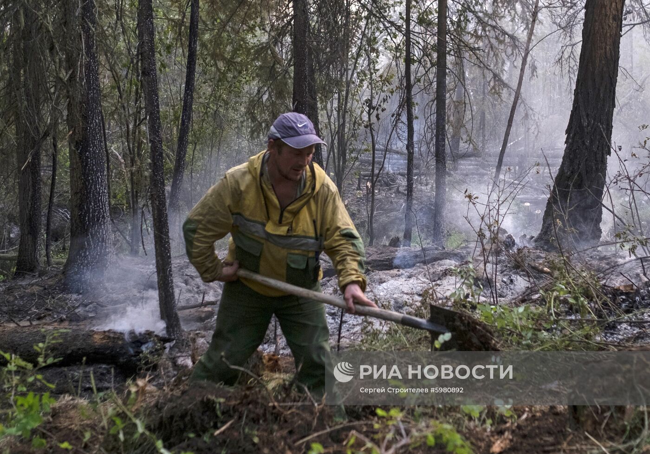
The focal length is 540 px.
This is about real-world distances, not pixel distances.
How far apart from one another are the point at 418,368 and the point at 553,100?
44.9 m

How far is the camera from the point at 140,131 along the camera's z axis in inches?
230

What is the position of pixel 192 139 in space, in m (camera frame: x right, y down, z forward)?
(-3.47, -2.30, 14.03)

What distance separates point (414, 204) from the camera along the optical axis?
1738cm

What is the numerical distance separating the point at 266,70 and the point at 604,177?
6163 mm

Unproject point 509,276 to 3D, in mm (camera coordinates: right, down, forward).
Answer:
(2359, 631, 6859)

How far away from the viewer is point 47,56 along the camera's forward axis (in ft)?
21.2

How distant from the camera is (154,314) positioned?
6383 millimetres

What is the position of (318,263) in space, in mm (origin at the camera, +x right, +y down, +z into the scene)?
(-46, 248, 3660)

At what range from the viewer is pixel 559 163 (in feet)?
106

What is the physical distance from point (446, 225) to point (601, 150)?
8085 mm

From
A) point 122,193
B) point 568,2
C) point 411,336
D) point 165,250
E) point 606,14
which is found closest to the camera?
point 411,336

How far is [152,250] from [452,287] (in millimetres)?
8343

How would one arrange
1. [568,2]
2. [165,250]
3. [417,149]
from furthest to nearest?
[417,149], [568,2], [165,250]

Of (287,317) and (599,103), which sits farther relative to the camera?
(599,103)

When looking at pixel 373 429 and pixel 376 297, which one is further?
pixel 376 297

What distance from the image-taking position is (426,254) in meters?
8.13

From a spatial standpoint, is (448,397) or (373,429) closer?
(373,429)

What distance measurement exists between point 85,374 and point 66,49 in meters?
4.00

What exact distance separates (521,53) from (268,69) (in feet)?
19.3

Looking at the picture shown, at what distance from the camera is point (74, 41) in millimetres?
6277

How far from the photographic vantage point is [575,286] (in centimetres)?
471

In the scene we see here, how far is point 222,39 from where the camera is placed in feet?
33.7
